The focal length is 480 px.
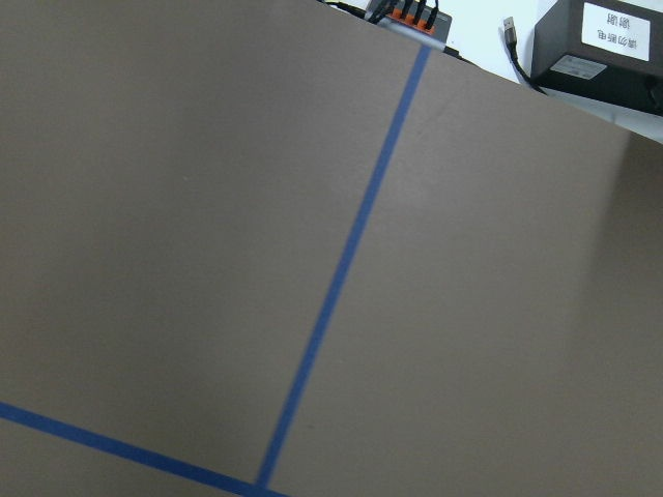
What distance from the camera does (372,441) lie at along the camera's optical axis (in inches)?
14.69

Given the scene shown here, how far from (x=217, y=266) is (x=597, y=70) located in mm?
457

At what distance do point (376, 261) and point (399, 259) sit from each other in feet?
0.064

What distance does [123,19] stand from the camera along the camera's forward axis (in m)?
0.401

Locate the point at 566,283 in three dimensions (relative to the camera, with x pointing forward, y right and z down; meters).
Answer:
(0.419, 0.204, 0.032)

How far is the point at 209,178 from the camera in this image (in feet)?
1.275

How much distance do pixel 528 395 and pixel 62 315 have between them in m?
0.373

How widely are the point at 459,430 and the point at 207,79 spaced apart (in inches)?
13.98

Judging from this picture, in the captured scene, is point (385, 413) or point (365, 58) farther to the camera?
point (365, 58)

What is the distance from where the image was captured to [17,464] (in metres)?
0.336

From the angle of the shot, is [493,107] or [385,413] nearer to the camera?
[385,413]

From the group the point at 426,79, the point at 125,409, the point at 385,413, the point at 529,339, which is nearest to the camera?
the point at 125,409

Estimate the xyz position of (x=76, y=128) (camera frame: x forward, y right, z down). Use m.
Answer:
(0.380, -0.204, -0.094)

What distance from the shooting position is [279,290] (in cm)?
38.2

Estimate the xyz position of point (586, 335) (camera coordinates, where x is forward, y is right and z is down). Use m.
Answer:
(0.413, 0.219, 0.077)

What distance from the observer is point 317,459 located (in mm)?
365

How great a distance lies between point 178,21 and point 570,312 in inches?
16.49

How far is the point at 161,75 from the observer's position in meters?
0.397

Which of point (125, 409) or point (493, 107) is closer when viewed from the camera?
point (125, 409)

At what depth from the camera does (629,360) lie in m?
0.415

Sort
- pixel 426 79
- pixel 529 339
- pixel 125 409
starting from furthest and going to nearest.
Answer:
pixel 426 79 → pixel 529 339 → pixel 125 409

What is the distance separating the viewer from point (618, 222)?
0.436 metres

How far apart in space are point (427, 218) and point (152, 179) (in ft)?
0.748
